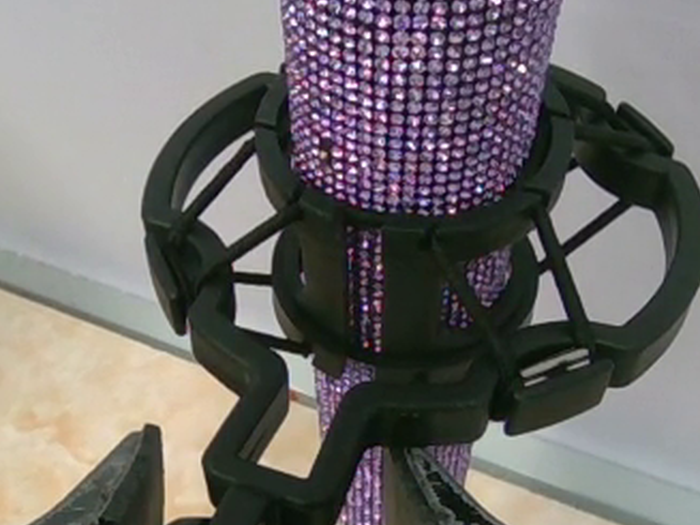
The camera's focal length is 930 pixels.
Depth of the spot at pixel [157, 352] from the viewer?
20.0 inches
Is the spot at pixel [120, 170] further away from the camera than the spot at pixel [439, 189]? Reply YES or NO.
YES
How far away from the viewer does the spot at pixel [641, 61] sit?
10.8 inches
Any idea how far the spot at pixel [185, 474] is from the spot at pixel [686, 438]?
9.4 inches
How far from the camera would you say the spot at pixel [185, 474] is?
18.1 inches
